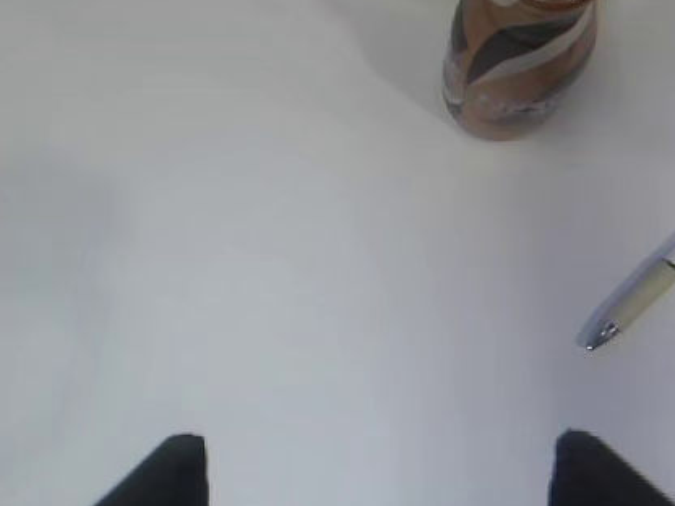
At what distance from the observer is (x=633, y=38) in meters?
0.390

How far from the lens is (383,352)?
1.244ft

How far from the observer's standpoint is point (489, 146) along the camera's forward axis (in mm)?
388

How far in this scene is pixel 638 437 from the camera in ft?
1.207

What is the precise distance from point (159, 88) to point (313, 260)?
0.377 feet

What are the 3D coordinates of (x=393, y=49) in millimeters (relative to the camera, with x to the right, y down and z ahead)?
(28, -100, 396)

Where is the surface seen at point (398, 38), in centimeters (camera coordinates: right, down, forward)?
(3.0, -10.6, 39.6)

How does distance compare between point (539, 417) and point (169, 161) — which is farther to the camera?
point (169, 161)

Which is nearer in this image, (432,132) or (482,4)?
(482,4)

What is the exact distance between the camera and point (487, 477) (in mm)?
370

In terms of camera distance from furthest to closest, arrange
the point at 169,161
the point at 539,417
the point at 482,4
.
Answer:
the point at 169,161, the point at 539,417, the point at 482,4

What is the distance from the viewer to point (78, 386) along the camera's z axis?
0.387 meters

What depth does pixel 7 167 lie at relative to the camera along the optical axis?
40.1cm

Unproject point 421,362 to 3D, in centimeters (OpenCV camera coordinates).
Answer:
(4.0, 5.2, 37.8)

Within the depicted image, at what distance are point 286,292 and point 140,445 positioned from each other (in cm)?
10.0

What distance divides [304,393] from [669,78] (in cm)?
23.3

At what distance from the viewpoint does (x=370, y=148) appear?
0.391m

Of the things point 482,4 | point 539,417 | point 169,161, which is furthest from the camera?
point 169,161

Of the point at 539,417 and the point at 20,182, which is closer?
the point at 539,417

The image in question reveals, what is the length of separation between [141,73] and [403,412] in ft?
0.689

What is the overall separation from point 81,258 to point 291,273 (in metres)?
0.102

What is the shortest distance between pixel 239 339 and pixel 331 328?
0.147ft

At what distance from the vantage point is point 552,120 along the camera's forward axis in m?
0.388
